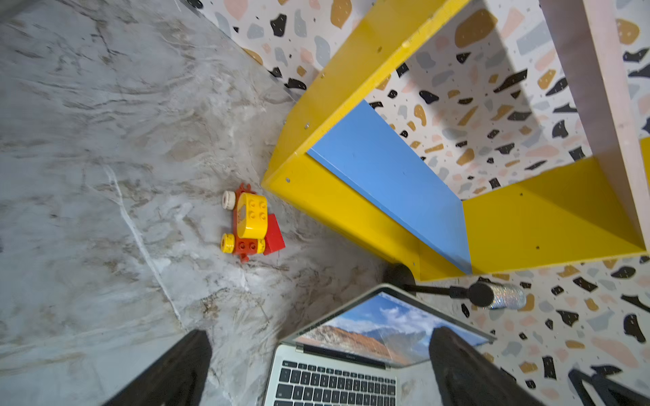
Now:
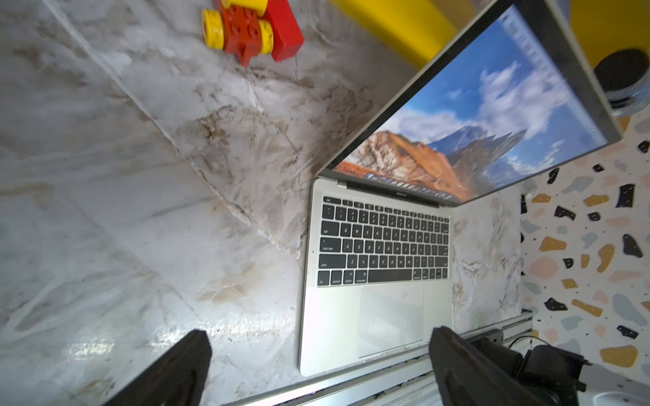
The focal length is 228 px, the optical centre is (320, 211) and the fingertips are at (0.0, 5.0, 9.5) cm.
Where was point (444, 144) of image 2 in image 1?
[371, 334]
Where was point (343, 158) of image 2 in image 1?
[300, 335]
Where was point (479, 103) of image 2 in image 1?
[385, 319]
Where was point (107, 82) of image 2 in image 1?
[150, 277]
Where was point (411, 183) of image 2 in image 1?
[355, 351]
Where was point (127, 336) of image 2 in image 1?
out of view
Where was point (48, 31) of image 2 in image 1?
[128, 249]
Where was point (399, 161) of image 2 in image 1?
[342, 339]
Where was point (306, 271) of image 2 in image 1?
out of view
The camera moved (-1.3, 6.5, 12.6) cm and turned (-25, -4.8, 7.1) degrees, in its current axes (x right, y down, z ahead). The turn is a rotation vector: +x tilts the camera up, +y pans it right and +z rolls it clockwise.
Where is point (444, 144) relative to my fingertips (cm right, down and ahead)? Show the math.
In image 1: (371, 334)
Lens distortion: small, but non-square pixels can throw off triangulation
Estimated depth ≈ 23.6 cm
Right of the camera ≈ 12.8 cm
Down from the camera ≈ -6.4 cm
Offset = (right, down, depth) - fingertips = (12.8, -6.4, 23.6) - (0.0, 5.0, 9.5) = (12.8, -11.4, 14.1) cm
Is that point where the fingertips would close? no
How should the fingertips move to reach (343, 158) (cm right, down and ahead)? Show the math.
In image 1: (300, 335)
Lens distortion: small, but non-square pixels can throw off triangulation
Estimated depth ≈ 24.4 cm
Right of the camera ≈ 2.4 cm
Down from the camera ≈ -5.3 cm
Offset = (right, down, depth) - fingertips = (2.4, -5.3, 24.4) - (0.0, 5.0, 9.5) = (2.4, -10.3, 14.9) cm
Is that point where the fingertips would close? no
